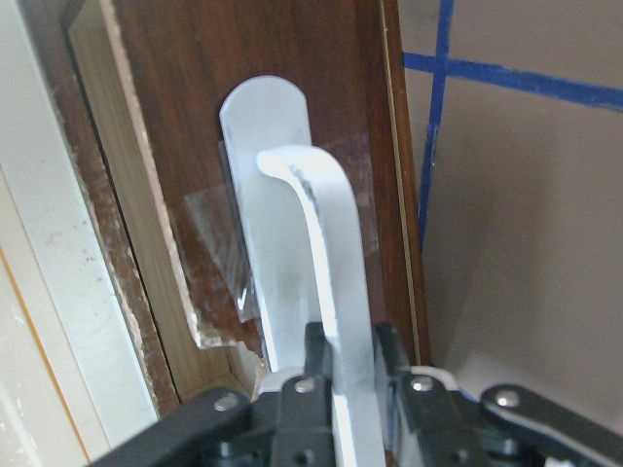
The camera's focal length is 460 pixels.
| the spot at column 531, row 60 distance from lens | 22.8 centimetres |
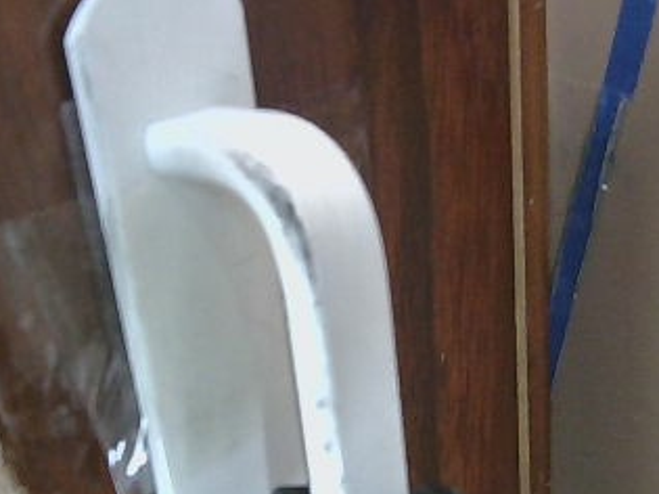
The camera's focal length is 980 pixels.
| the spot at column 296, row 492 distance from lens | 14.5 centimetres |
